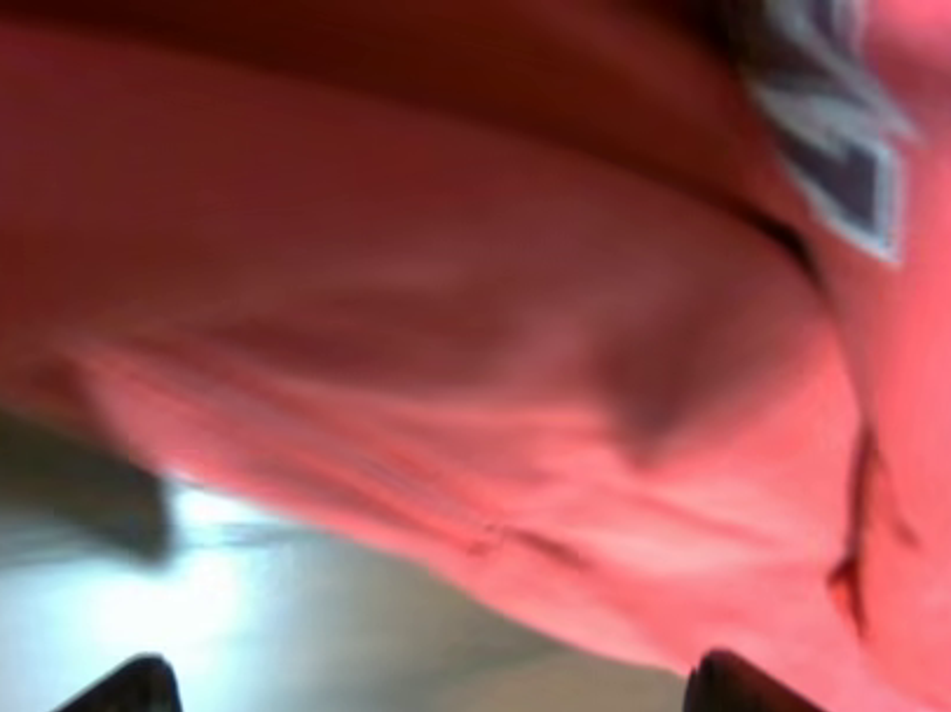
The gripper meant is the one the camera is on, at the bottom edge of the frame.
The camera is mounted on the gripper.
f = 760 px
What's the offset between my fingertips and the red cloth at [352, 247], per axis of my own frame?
0.009 m left, 0.050 m up and 0.023 m forward in the gripper frame.
